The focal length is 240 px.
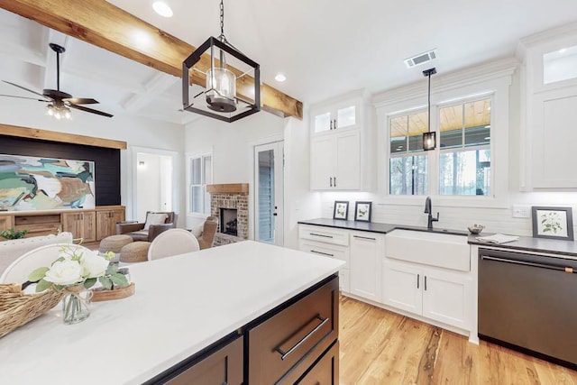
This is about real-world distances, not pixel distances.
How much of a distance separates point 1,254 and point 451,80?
469cm

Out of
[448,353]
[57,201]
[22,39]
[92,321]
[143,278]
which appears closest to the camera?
[92,321]

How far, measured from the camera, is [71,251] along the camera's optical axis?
0.96 metres

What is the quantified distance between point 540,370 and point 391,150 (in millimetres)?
2563

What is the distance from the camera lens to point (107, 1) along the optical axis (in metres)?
1.75

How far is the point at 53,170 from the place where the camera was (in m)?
4.84

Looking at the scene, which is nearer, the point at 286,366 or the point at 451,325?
the point at 286,366

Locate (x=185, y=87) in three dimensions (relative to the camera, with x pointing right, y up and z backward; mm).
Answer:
(-536, 548, -1249)

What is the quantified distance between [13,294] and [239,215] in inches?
173

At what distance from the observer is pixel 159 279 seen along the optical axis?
1.23 metres

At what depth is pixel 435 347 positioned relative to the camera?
7.09 feet

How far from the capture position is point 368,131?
3410 millimetres

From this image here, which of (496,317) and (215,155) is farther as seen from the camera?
(215,155)

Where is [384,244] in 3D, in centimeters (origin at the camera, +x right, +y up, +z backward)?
(110, -60, -275)

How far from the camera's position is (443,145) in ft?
9.93

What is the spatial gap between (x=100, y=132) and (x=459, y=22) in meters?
6.60

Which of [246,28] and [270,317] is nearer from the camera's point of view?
[270,317]

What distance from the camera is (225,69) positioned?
1230 mm

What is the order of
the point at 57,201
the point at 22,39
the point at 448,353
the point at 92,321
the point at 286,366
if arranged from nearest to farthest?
the point at 92,321 → the point at 286,366 → the point at 448,353 → the point at 22,39 → the point at 57,201

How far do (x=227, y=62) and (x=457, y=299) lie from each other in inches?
130

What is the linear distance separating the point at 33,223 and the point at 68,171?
114cm

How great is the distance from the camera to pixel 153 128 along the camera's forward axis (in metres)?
6.25

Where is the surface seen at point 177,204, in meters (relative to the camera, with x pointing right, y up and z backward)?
(-3.10, -0.33, -6.69)
